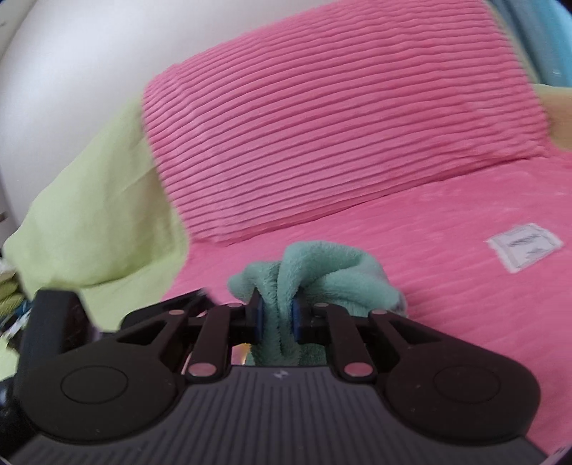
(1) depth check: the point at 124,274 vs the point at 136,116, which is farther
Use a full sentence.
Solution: Given the point at 124,274 and the point at 136,116, the farther one from the lens is the point at 124,274.
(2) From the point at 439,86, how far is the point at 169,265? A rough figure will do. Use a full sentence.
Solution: In the real scene, the point at 439,86 and the point at 169,265 are separated by 707 mm, point to point.
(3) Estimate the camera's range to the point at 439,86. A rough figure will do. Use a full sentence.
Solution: Along the camera's viewing axis, the point at 439,86 is 345 mm out.
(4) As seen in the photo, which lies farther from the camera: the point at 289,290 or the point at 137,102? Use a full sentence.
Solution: Of the point at 289,290 and the point at 137,102, the one sitting further away is the point at 137,102.
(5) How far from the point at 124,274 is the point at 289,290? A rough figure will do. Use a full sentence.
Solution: A string stretched from the point at 289,290 to the point at 124,274 would measure 738 mm.
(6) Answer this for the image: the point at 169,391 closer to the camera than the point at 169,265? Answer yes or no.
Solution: Yes.
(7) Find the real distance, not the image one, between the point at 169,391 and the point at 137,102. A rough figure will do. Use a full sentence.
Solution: A string stretched from the point at 169,391 to the point at 137,102 would measure 667 mm.
